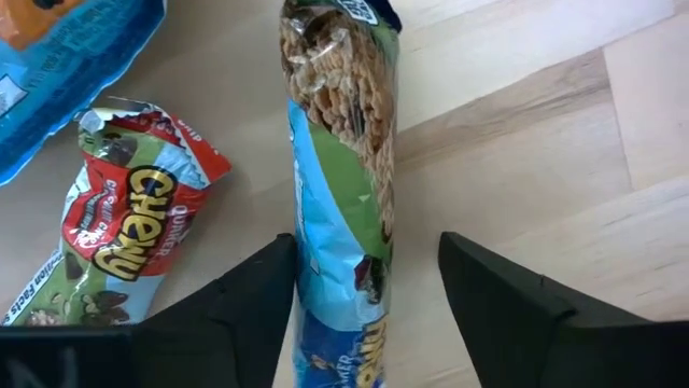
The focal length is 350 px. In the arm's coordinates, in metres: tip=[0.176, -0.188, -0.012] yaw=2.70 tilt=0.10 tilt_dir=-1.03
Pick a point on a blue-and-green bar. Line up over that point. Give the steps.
Blue-and-green bar: pixel (339, 216)
Spot straight below the gripper: (376, 251)
Offset right in the picture ≈ -0.009 m
Offset up in the picture ≈ 0.021 m
Picture right, in the arm's axes = (cos(yaw), sin(yaw)) = (cos(2.70), sin(2.70)) = (-0.904, 0.427)
Picture up, in the arm's axes = (-sin(yaw), cos(yaw)) = (-0.427, -0.904)
Move = offset right * picture right + offset up * picture up = -0.009 * (-0.904, 0.427) + 0.021 * (-0.427, -0.904) = (-0.001, -0.023) m
Target = tip + move = (0.176, -0.188) + (-0.001, -0.023) = (0.175, -0.211) m
Distance to move = sqrt((-0.001)^2 + (-0.023)^2) = 0.023 m
Already lined up (within 0.02 m)? 0.023 >= 0.02, so no
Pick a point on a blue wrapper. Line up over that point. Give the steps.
Blue wrapper: pixel (65, 74)
Spot straight below the gripper: (376, 251)
Offset right in the picture ≈ -0.072 m
Offset up in the picture ≈ 0.052 m
Picture right, in the arm's axes = (cos(yaw), sin(yaw)) = (cos(2.70), sin(2.70)) = (-0.904, 0.427)
Picture up, in the arm's axes = (-sin(yaw), cos(yaw)) = (-0.427, -0.904)
Move = offset right * picture right + offset up * picture up = -0.072 * (-0.904, 0.427) + 0.052 * (-0.427, -0.904) = (0.043, -0.078) m
Target = tip + move = (0.176, -0.188) + (0.043, -0.078) = (0.219, -0.266) m
Distance to move = sqrt(0.043^2 + (-0.078)^2) = 0.089 m
Already lined up (within 0.02 m)? 0.089 >= 0.02, so no
